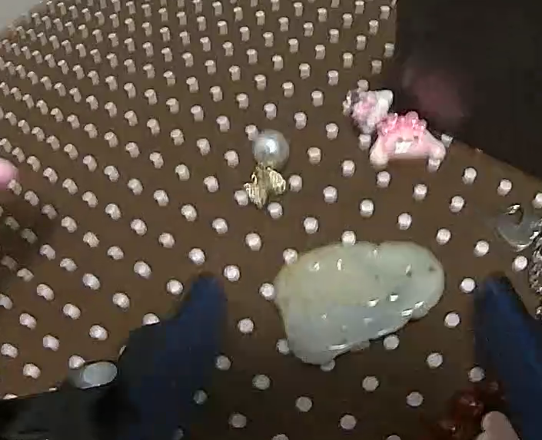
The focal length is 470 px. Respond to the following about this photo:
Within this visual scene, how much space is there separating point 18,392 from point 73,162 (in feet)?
0.272

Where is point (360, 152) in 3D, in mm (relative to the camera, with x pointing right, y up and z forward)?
(28, 21, 147)

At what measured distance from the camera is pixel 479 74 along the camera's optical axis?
0.118m

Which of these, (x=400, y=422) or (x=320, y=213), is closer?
(x=400, y=422)

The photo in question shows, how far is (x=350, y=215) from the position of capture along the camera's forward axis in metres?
0.135

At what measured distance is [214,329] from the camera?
10.2cm

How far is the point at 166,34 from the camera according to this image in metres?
0.193

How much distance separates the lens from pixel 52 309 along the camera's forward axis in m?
0.133

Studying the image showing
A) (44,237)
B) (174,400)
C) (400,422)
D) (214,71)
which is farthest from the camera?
(214,71)

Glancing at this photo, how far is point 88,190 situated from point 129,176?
1.6cm

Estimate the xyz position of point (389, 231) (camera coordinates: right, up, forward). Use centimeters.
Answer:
(3.3, -0.3, 13.1)

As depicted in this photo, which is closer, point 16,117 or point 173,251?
point 173,251

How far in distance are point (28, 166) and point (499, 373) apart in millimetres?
168

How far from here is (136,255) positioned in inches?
5.46

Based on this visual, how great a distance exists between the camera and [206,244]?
0.137 meters

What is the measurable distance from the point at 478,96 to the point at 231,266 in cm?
8.6

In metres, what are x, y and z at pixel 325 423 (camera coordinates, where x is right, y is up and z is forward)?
(0.011, -0.049, 0.107)

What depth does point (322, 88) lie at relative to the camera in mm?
164

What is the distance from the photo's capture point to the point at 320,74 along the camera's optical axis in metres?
0.168

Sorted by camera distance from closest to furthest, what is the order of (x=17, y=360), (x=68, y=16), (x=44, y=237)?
(x=17, y=360) → (x=44, y=237) → (x=68, y=16)

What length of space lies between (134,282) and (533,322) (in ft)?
0.343

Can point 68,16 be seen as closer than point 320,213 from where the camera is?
No

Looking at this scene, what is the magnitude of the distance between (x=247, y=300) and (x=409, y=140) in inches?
2.70
